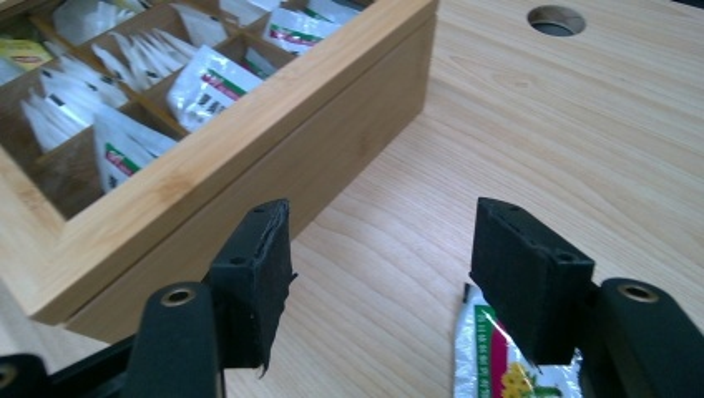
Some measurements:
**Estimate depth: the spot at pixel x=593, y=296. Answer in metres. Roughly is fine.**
0.07

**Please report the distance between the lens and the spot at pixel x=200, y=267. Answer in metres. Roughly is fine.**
0.16

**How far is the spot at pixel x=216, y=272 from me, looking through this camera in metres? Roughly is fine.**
0.07

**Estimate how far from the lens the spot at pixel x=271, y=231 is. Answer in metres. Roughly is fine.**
0.08

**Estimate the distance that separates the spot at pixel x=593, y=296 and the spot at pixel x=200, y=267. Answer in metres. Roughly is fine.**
0.15

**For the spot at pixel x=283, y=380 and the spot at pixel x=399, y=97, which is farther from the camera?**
spot at pixel x=399, y=97

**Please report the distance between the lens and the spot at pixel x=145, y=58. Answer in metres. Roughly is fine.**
0.21

